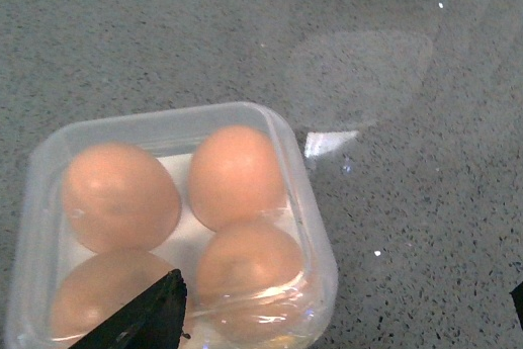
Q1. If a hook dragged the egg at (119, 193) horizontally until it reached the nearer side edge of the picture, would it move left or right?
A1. left

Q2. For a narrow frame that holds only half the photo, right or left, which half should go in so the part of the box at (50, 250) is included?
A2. left

